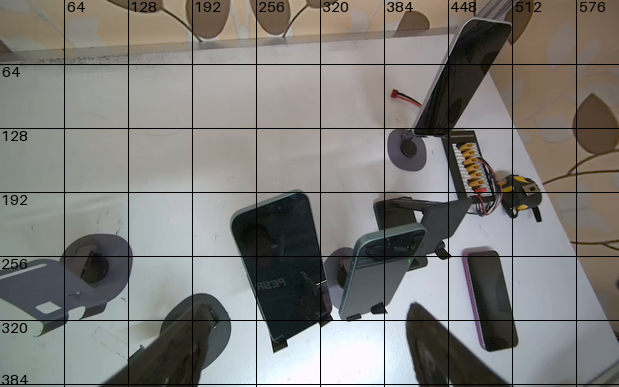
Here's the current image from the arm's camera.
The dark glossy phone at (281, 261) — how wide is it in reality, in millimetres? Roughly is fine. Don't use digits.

seventy-one millimetres

